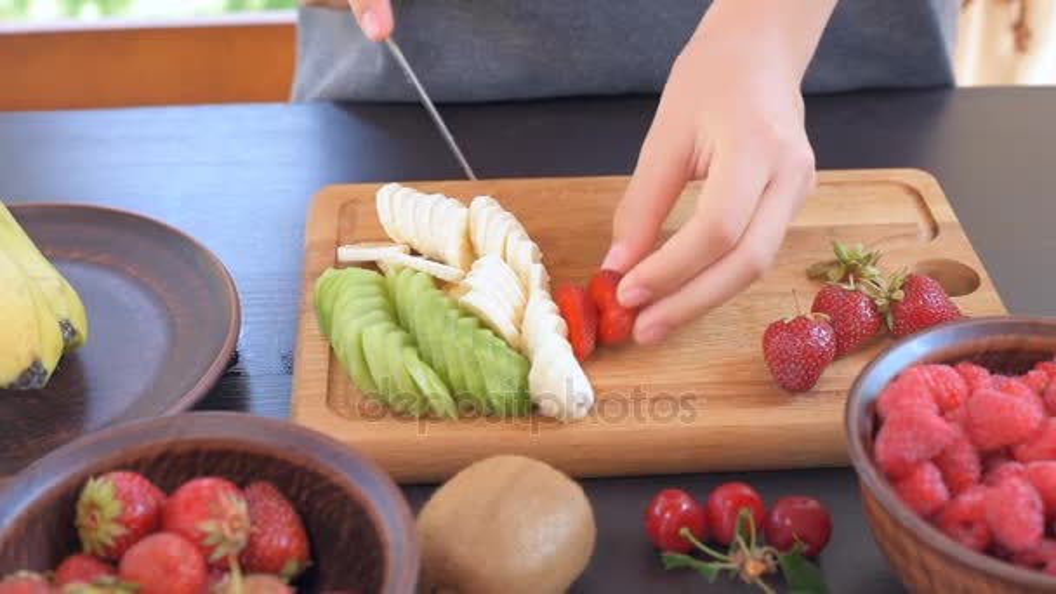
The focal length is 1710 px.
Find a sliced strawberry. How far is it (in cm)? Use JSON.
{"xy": [579, 318], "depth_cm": 67.2}
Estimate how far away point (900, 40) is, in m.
0.839
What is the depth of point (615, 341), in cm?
68.1
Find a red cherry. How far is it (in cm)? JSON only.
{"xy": [674, 520], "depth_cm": 59.4}
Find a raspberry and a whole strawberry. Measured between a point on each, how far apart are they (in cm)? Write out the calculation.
Raspberry: pixel (910, 442), depth ~ 53.7 cm
Whole strawberry: pixel (273, 534), depth ~ 51.7 cm
Difference in the image plane ~ 19.9 cm
Depth difference = 53.7 - 51.7 = 2.0 cm
Straight-line distance = sqrt(difference in the image plane**2 + depth difference**2) = sqrt(19.9**2 + 2.0**2) = 20.0 cm
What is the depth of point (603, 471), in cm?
63.9
